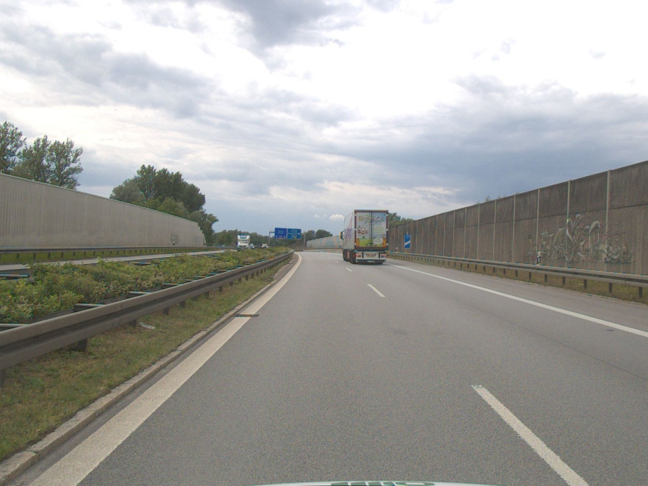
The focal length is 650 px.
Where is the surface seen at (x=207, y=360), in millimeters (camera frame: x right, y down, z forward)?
(-1537, 1480, 8722)

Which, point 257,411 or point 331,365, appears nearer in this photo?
point 257,411

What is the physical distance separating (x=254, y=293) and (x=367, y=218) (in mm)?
30304

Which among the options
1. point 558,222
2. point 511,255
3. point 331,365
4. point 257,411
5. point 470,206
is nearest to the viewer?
point 257,411

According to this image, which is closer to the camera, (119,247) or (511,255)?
(511,255)

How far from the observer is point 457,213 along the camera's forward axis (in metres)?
51.6

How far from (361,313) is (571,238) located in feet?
55.0

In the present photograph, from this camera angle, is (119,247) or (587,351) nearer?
(587,351)

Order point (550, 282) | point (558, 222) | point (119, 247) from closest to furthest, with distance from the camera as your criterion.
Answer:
point (550, 282) < point (558, 222) < point (119, 247)

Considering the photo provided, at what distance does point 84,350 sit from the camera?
786cm

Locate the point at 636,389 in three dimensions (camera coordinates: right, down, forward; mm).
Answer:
(3330, 1486, 6872)

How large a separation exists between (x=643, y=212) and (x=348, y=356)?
16.7 meters

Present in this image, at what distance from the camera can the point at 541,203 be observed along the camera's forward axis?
32.1m

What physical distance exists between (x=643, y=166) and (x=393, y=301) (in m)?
10.6

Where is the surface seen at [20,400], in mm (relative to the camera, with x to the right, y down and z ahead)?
(-2606, 1291, 5724)

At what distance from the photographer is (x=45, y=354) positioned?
19.5 feet

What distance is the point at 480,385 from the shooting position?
7.06m

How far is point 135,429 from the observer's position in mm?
5486

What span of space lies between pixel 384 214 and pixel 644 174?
2758cm

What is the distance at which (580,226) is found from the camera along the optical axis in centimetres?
2705

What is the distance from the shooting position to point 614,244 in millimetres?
23856

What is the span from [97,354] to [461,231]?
144 feet

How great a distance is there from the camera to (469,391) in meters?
6.84
